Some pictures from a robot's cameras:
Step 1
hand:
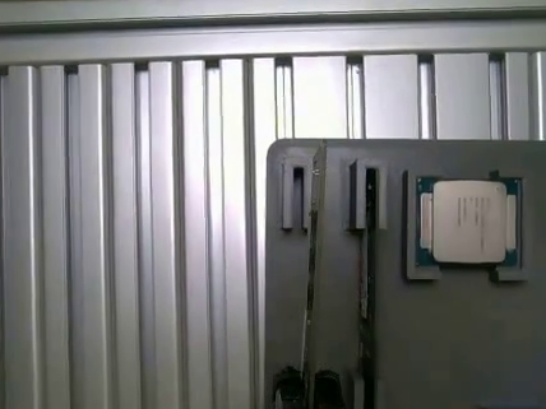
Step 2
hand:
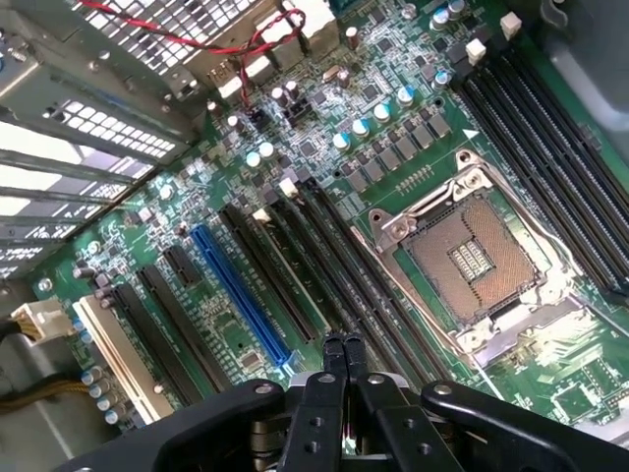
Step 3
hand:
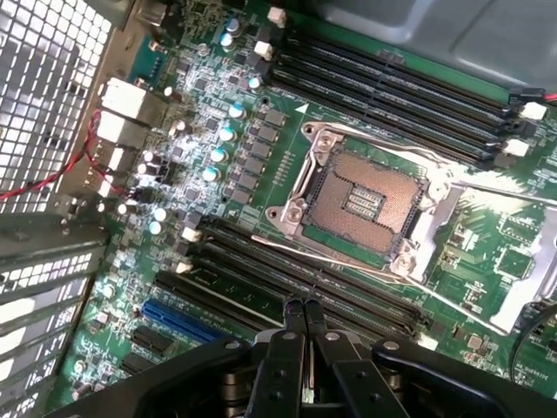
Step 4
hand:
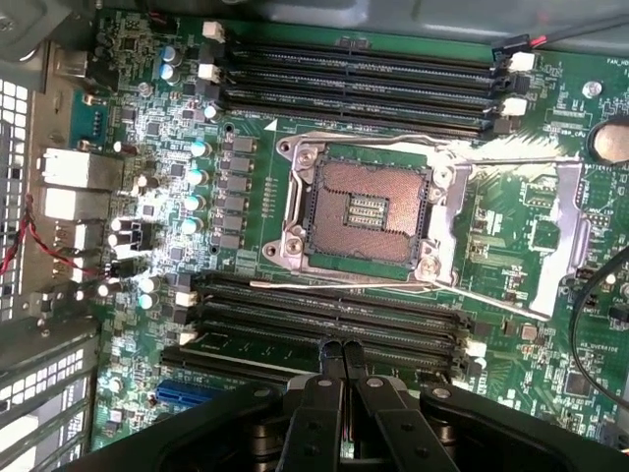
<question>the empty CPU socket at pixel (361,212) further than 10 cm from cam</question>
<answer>yes</answer>
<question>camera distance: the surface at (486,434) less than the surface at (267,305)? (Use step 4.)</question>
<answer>yes</answer>
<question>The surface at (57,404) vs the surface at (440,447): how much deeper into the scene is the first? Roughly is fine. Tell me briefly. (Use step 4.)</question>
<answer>by 13 cm</answer>
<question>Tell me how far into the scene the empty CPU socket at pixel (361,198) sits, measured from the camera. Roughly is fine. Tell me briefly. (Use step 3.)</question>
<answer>Around 20 cm.</answer>
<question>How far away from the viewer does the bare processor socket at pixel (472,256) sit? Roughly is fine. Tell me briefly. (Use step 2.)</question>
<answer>Estimated at 21 cm.</answer>
